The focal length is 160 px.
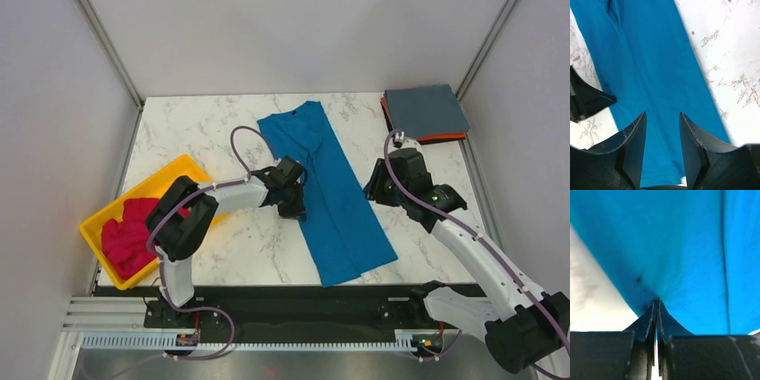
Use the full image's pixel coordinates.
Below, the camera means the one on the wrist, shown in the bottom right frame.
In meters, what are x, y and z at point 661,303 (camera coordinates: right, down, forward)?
(-0.004, 0.016, 0.138)

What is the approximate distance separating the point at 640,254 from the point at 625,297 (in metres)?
0.04

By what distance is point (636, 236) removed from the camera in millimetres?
106

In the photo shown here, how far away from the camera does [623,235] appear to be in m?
0.10

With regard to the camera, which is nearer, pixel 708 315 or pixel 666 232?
pixel 666 232

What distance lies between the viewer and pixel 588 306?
0.395 ft

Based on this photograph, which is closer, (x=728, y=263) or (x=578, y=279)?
(x=578, y=279)

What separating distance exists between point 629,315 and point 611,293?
0.03 metres

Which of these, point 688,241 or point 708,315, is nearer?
point 688,241

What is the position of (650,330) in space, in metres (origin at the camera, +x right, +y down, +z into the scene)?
(-0.008, 0.024, 0.082)

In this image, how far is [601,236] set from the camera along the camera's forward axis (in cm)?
9.6

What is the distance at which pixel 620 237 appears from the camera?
102 mm

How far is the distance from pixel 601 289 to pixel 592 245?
0.115 feet

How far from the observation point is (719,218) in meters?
0.13

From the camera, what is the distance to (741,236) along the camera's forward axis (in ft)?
0.50

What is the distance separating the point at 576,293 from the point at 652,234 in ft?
0.23

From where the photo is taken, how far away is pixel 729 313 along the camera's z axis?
0.749 feet
